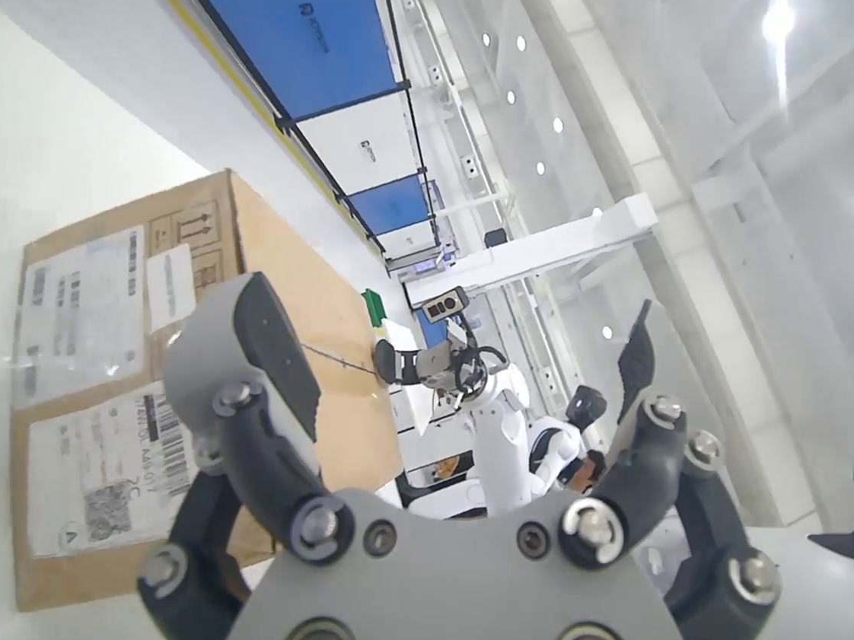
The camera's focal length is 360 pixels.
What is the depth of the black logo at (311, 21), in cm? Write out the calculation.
Actual span ≈ 31.5 cm
Edges: (304, 3), (323, 52)
Apparent span = √((323 - 304)² + (52 - 3)²) = 53 px
Distance = focal length · actual span / apparent span = 360 · 31.5 / 53 = 214.0 cm
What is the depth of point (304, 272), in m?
0.317
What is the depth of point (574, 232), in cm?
567.3
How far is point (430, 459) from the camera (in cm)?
334.6
